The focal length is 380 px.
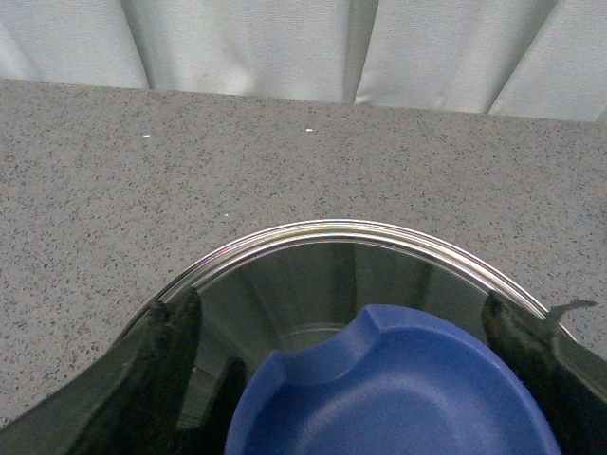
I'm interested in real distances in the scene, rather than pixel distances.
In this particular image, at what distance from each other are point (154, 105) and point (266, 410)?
13.05 inches

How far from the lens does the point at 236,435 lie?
0.212 ft

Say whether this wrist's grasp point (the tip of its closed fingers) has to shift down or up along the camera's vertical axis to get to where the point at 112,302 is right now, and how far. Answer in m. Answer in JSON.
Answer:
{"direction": "down", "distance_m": 0.023}

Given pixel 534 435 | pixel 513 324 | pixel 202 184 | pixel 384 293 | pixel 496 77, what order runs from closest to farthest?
pixel 534 435
pixel 513 324
pixel 384 293
pixel 202 184
pixel 496 77

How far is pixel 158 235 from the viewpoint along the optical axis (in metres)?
0.25

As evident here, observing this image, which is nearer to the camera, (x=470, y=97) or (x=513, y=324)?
(x=513, y=324)

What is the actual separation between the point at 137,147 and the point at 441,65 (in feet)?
0.85

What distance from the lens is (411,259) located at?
144 mm

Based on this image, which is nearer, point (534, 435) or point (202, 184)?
point (534, 435)

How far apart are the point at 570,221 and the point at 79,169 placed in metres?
0.37

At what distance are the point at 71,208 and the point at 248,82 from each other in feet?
0.60

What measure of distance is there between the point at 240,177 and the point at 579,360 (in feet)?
0.81

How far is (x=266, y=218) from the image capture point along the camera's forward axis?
26.5 cm

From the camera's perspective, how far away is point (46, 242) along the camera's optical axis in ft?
0.82

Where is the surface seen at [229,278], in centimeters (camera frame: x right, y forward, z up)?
(-2.7, 13.9, -1.6)

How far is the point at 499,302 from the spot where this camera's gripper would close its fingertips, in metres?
0.04

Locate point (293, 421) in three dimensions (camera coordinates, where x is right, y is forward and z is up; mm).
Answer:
(-2, 70, -35)

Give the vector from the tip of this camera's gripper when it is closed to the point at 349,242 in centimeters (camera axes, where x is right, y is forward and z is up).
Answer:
(0.7, 4.4, 1.5)

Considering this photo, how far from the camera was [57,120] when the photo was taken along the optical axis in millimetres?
322

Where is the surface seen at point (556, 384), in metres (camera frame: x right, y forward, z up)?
(0.051, 0.076, -0.031)

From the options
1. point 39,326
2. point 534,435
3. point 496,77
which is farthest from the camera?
point 496,77

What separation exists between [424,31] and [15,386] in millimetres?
346

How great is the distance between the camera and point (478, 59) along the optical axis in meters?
0.31

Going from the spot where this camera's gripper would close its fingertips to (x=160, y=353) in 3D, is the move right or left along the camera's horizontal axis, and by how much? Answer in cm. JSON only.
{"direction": "left", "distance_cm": 3.9}

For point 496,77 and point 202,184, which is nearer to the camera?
point 202,184

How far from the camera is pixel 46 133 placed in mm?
312

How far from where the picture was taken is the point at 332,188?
28.5cm
